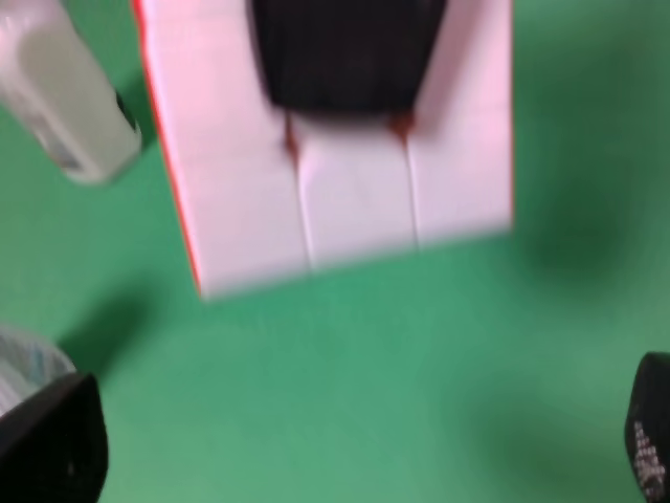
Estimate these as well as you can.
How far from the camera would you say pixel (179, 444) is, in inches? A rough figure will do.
13 inches

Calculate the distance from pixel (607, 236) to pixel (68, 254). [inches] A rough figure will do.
13 inches

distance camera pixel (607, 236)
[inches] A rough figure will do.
14 inches

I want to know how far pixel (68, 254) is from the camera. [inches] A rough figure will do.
16 inches

